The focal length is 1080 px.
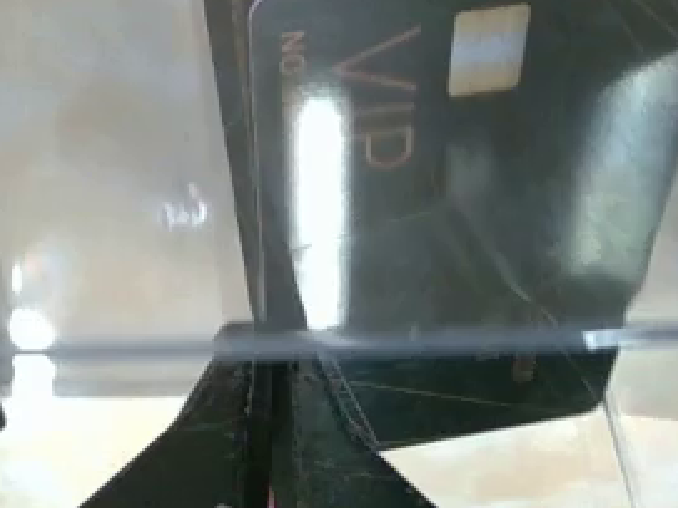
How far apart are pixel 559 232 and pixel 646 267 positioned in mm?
16

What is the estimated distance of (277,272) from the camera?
152 millimetres

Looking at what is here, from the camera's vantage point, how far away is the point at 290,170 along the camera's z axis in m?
0.14

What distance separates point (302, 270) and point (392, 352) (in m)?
0.02

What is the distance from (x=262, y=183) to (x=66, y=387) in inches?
2.37

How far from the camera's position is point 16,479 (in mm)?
199

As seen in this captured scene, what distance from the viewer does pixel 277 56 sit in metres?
0.13

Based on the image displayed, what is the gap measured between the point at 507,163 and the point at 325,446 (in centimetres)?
5.2

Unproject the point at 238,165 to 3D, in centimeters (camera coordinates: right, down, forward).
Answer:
(-1.3, -1.2, 14.1)

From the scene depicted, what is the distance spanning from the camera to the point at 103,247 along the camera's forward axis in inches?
6.01

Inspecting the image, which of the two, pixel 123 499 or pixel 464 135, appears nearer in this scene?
pixel 123 499

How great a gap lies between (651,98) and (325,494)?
0.230ft

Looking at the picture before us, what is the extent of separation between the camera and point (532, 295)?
0.16 m

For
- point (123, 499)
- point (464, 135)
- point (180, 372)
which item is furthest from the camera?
point (180, 372)

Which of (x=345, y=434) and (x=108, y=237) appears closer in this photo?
(x=345, y=434)

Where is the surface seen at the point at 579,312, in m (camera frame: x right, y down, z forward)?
(0.035, 0.009, 0.160)

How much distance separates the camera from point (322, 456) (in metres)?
0.10

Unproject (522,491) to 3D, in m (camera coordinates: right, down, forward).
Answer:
(0.034, 0.045, 0.207)

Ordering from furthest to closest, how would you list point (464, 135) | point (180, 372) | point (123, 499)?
point (180, 372)
point (464, 135)
point (123, 499)

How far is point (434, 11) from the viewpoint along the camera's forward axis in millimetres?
125

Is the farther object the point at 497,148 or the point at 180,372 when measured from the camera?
the point at 180,372

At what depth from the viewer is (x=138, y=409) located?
18.4 cm

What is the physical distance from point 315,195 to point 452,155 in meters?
0.02
